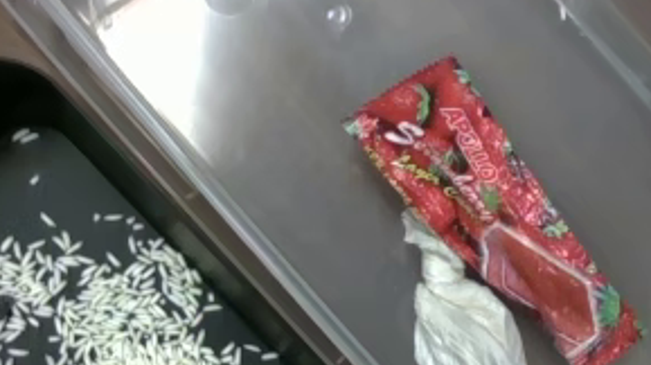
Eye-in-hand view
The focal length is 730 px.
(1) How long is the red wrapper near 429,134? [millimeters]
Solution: 134 mm, roughly.
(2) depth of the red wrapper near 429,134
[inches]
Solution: Estimated at 11 in.
